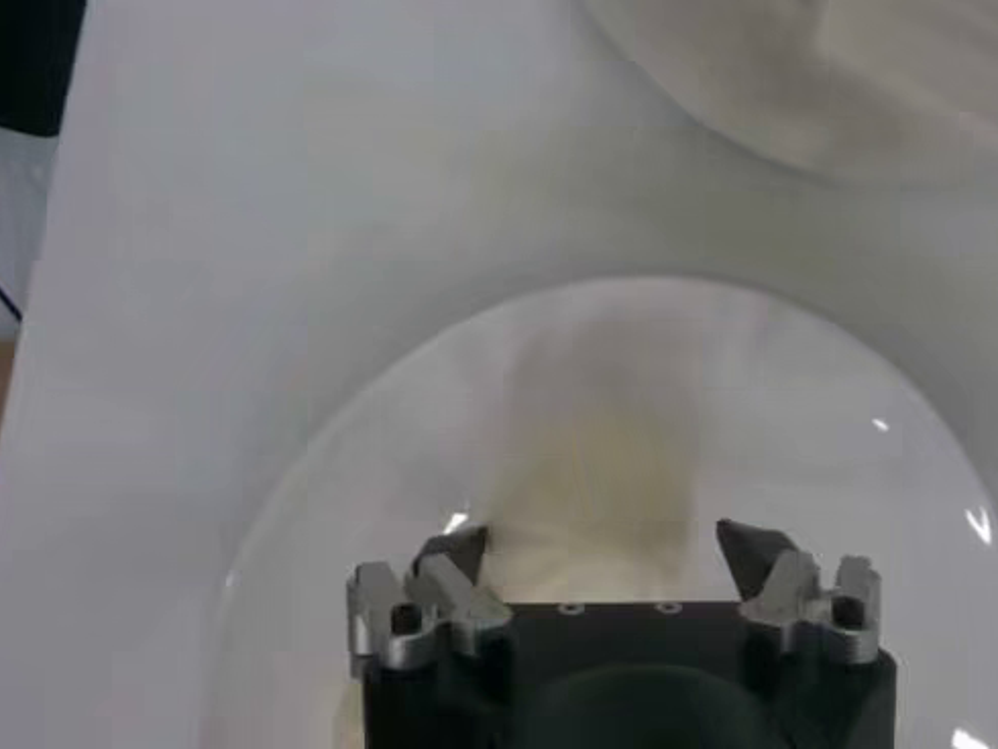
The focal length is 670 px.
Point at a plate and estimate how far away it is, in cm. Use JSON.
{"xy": [915, 489], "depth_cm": 26.8}
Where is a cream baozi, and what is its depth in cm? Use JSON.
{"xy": [599, 458], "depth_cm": 25.3}
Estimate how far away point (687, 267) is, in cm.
26.6
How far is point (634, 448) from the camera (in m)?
0.255
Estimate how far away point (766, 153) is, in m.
0.265
